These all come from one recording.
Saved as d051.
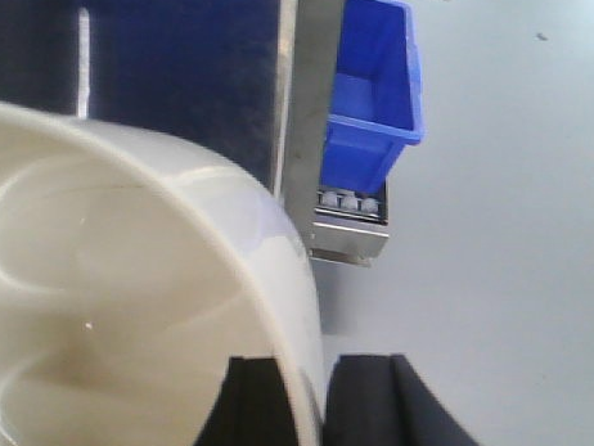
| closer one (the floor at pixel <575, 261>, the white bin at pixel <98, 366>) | The white bin. |
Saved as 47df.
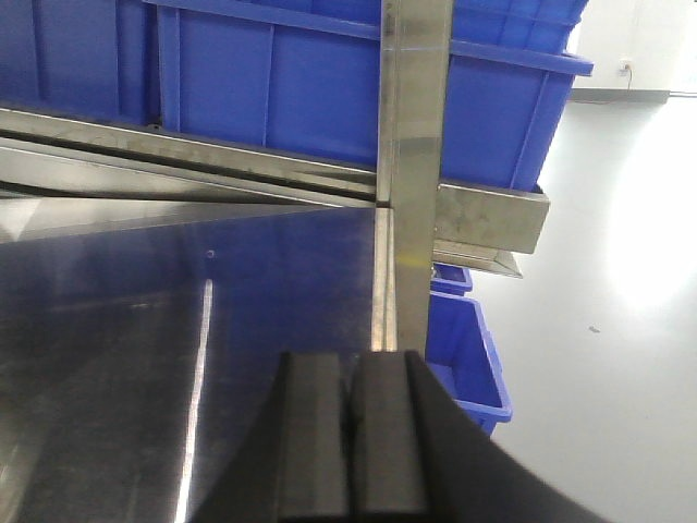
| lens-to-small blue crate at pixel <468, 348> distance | 1323 millimeters. |
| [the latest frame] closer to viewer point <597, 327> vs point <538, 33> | Point <538, 33>. |
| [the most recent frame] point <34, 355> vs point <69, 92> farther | Point <69, 92>. |
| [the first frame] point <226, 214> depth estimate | 104 millimeters. |
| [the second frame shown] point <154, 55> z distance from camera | 630 millimeters. |
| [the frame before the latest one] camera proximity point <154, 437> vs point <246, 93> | Point <154, 437>. |
